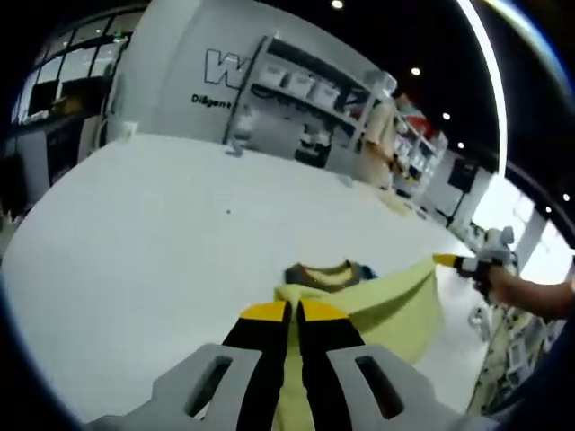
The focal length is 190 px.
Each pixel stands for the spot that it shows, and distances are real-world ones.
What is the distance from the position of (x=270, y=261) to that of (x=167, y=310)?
0.595 feet

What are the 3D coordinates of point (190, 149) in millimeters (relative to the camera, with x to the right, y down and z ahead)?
(-396, -258, 638)

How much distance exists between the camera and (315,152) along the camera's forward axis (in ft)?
7.31

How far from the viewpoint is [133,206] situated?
27.1 centimetres

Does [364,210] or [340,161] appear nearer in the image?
[364,210]

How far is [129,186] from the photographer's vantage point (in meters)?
0.31

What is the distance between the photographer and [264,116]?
1724 millimetres

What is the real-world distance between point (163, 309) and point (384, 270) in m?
0.44

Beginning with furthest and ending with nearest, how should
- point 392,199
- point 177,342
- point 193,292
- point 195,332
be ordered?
point 392,199
point 193,292
point 195,332
point 177,342

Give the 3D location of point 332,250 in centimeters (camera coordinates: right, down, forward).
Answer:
(8.9, 7.4, 40.5)

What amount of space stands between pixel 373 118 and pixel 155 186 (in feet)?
4.69

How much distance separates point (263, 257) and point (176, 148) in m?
0.59

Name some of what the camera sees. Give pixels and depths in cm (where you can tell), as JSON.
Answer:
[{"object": "soft pale-yellow garment", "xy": [395, 301]}, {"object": "dark ribbed collar", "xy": [328, 272], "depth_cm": 32.8}]

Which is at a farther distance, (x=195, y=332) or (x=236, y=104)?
(x=236, y=104)

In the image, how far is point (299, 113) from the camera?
2.50 meters

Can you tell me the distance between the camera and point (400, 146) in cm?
286.2

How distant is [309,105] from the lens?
2.21m

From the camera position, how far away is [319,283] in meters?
0.29
